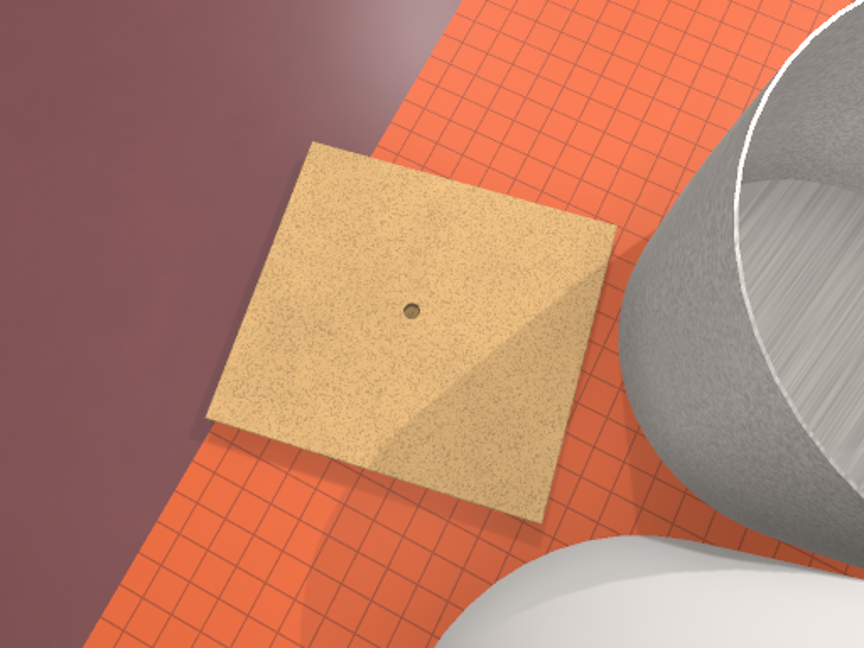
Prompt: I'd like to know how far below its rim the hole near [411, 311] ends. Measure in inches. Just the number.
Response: 0.2

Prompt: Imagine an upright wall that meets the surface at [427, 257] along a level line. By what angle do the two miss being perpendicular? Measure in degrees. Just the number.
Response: 0

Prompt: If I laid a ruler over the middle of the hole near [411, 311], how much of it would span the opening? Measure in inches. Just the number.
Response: 0.3

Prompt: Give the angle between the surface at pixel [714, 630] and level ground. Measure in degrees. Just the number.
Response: 90

